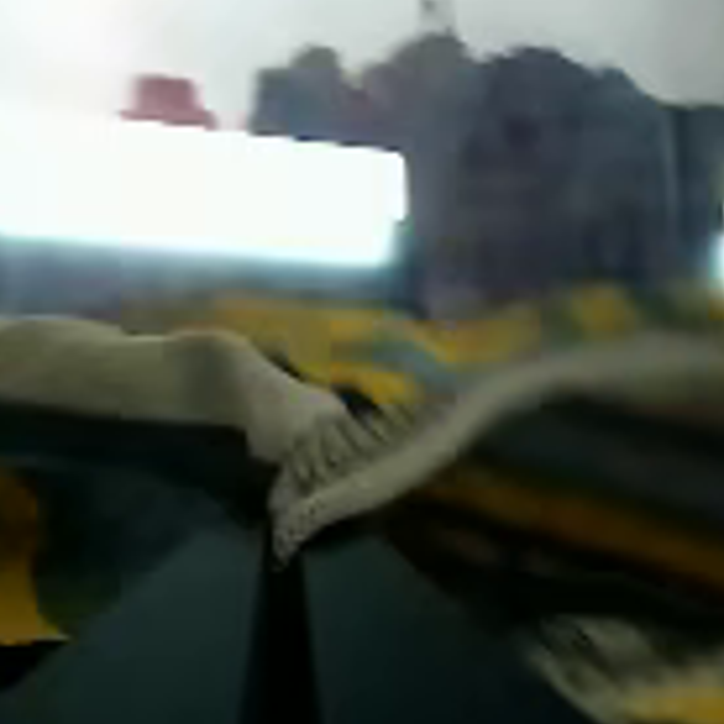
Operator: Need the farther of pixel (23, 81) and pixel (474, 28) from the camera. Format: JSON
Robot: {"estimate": "pixel (474, 28)"}
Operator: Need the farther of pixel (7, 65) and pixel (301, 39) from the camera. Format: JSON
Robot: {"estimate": "pixel (301, 39)"}
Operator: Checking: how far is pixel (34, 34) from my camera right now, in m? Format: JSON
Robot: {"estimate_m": 0.513}
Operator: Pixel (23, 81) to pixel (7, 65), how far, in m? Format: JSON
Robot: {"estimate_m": 0.009}
